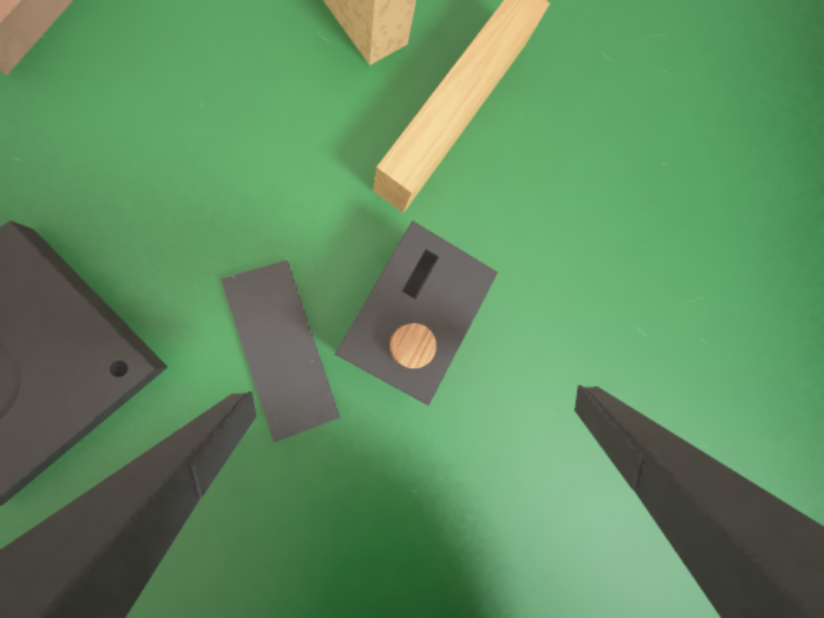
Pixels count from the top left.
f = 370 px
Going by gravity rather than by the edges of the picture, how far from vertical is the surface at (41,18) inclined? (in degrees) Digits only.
0
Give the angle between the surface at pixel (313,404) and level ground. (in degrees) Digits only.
0
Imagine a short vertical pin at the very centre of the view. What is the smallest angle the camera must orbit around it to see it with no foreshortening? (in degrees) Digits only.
79
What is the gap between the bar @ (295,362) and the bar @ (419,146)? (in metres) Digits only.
0.053
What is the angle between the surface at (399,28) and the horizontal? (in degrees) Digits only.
90
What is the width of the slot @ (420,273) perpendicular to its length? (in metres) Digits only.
0.007
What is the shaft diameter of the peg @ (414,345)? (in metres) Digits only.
0.017
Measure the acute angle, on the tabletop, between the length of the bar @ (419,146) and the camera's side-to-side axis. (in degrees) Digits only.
56
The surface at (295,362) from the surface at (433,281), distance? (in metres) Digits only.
0.070
